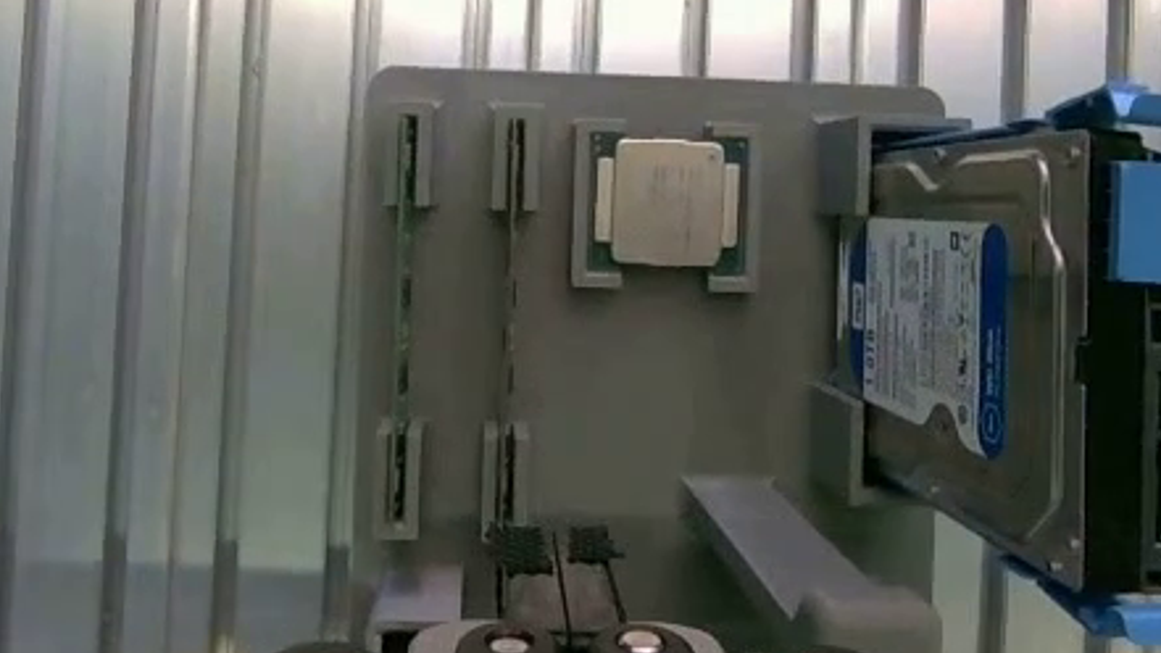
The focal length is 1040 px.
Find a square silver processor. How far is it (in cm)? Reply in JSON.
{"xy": [670, 180], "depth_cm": 35.6}
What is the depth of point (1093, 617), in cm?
22.2
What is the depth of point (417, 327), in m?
0.365
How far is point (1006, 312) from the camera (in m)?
0.253
